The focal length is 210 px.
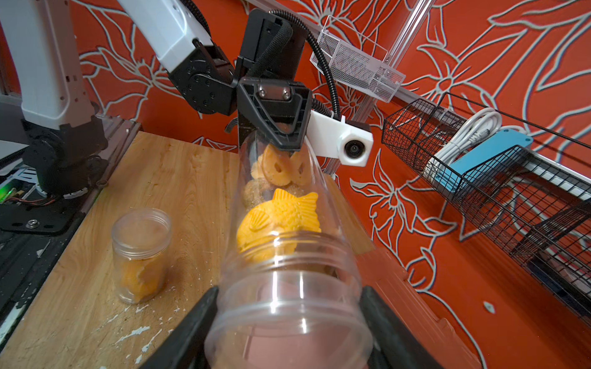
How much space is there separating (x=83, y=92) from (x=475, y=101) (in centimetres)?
78.9

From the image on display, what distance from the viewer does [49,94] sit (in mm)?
276

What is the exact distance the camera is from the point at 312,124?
9.05 inches

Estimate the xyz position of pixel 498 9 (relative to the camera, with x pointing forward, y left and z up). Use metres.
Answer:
(0.490, -0.473, 0.381)

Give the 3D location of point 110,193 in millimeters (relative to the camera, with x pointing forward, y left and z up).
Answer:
(422, 381, -17)

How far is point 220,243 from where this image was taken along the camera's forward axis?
0.448 meters

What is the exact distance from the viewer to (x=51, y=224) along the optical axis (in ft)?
1.089

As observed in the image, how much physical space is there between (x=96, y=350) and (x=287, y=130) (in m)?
0.349

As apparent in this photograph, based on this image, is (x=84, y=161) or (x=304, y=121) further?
(x=84, y=161)

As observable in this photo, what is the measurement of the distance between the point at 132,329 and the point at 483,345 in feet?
2.122

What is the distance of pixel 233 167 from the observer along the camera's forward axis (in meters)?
0.665

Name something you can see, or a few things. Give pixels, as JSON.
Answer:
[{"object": "orange fish", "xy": [280, 216]}]

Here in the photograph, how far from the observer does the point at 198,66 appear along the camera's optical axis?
0.239 metres

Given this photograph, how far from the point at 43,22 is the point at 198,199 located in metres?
0.353

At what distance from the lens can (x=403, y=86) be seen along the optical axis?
692 mm

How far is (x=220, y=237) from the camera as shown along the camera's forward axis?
18.08 inches

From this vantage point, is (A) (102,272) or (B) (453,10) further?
(B) (453,10)

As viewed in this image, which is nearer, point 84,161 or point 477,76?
point 84,161
